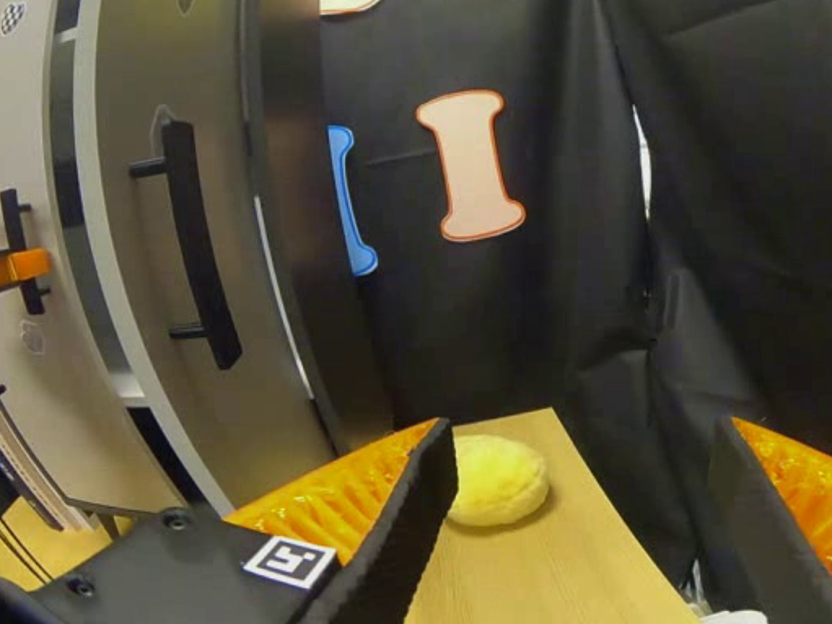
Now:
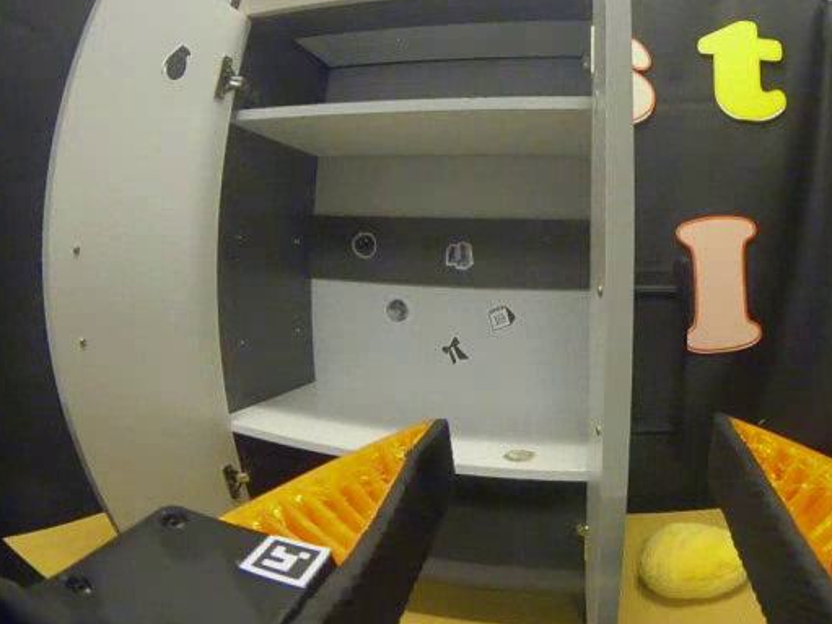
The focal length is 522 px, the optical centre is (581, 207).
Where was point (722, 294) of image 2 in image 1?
[474, 174]
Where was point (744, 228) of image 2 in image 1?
[490, 103]
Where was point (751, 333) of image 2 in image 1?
[513, 214]
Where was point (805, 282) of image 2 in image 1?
[569, 155]
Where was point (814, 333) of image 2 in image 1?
[588, 209]
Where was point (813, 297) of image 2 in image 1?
[580, 170]
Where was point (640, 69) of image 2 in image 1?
out of view
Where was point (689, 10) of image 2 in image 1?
out of view
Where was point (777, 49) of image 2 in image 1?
out of view
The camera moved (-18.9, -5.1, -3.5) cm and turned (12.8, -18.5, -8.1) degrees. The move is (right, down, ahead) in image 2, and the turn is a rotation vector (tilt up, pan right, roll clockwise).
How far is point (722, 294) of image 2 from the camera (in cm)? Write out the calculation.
In image 1: (474, 174)
Lens distortion: too large to triangulate
Depth ≈ 112.8 cm
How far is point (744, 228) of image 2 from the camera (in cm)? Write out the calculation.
In image 1: (490, 103)
Lens distortion: too large to triangulate
Depth ≈ 115.9 cm
